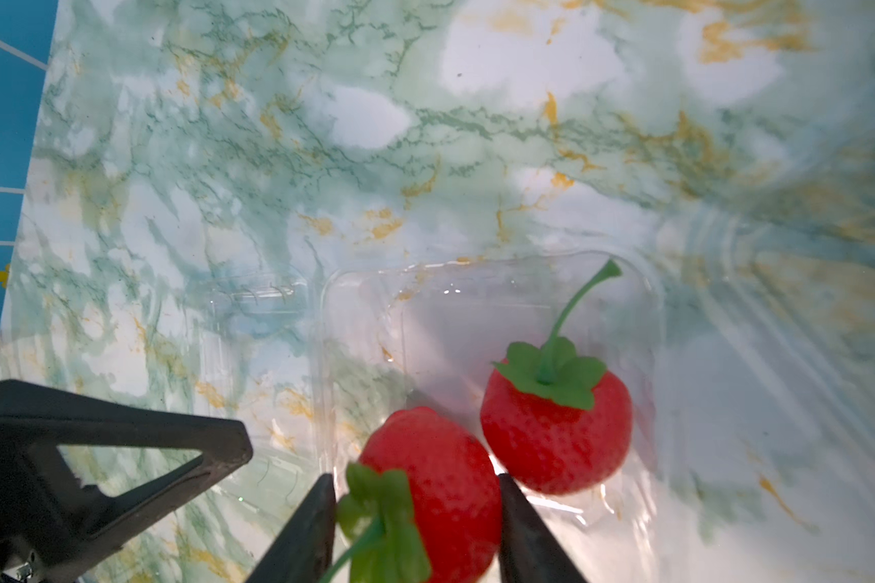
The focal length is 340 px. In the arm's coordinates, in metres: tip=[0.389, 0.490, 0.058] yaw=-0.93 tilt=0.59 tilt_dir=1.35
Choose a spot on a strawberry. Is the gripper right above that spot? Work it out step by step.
Strawberry: at (418, 514)
Spot straight below the gripper: (406, 493)
Offset right in the image ≈ 0.009 m
Offset up in the image ≈ 0.003 m
Image right, in the arm's axes = (cos(yaw), sin(yaw)) = (cos(-0.93), sin(-0.93)) = (0.598, -0.802)
Image up, in the arm's axes = (-sin(yaw), cos(yaw)) = (0.802, 0.598)
Move = offset right * image right + offset up * image up = 0.009 * (0.598, -0.802) + 0.003 * (0.802, 0.598) = (0.008, -0.005) m
New position = tip + move = (0.389, 0.490) + (0.008, -0.005) = (0.397, 0.485) m
Length of the move = sqrt(0.008^2 + (-0.005)^2) = 0.009 m
Lined up (within 0.02 m)? 0.009 < 0.02, so yes
